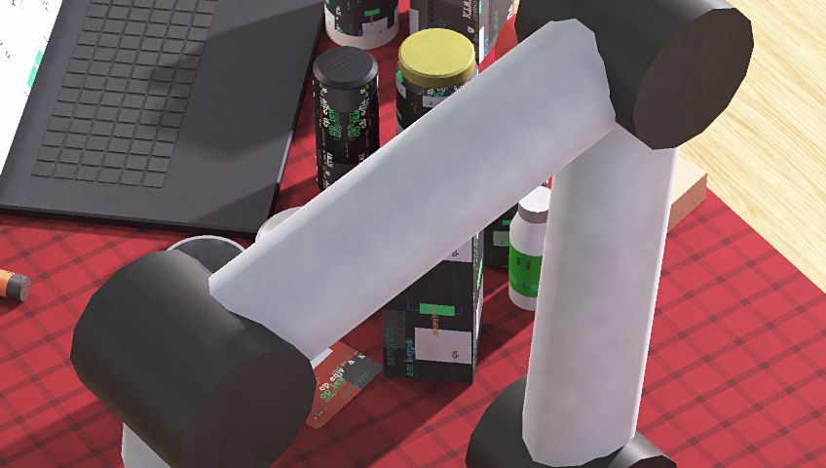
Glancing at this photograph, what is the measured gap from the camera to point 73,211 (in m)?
2.75

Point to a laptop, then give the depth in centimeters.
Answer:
(152, 109), 283.7 centimeters

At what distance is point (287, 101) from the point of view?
2.84 metres

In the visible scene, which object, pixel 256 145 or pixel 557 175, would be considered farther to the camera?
pixel 256 145

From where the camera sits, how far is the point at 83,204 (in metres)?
2.75

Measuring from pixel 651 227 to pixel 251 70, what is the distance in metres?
0.73

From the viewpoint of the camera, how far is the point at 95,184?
9.090ft

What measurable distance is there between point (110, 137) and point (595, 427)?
657 millimetres

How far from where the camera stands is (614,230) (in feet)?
7.25

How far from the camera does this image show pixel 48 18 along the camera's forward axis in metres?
2.90

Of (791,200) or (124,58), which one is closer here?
(124,58)

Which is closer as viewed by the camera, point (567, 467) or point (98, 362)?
point (98, 362)

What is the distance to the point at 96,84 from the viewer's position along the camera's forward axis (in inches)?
112.65

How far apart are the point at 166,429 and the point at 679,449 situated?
0.66 metres

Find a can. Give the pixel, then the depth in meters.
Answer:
[345, 111], 2.693 meters

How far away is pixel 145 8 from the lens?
293.6cm

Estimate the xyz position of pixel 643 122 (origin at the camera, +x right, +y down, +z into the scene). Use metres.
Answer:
(0.147, -0.071, 2.113)

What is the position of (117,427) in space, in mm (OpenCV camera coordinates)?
(-231, 151, 2587)

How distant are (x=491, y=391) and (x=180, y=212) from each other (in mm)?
321
